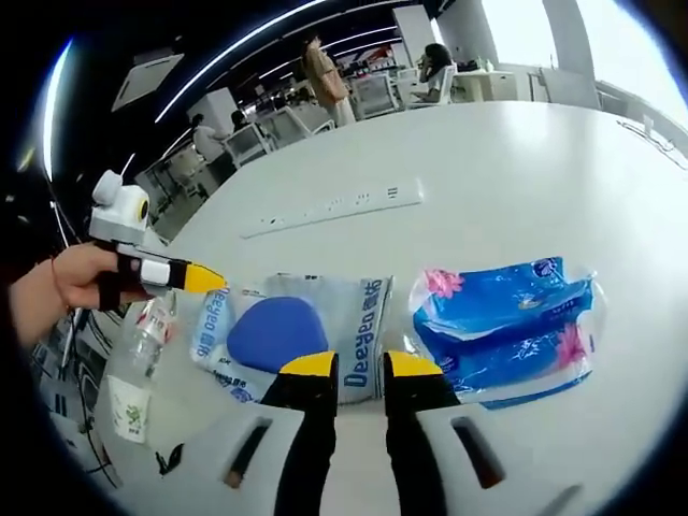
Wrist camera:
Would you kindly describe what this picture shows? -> A gripper is poised over a white table holding two soft plastic packages and a long white strip, while a hand holds another yellow-tipped device at the left and people are seen in an office behind.
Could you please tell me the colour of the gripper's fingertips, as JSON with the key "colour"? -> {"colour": "yellow"}
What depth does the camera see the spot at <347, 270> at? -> ~223 mm
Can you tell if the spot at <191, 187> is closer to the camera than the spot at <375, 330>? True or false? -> false
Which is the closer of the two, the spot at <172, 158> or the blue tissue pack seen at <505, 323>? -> the blue tissue pack seen at <505, 323>
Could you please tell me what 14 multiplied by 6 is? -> 14 multiplied by 6 is 84.
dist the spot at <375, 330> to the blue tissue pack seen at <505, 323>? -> ~83 mm
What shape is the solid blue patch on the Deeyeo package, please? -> A rounded, irregular oval
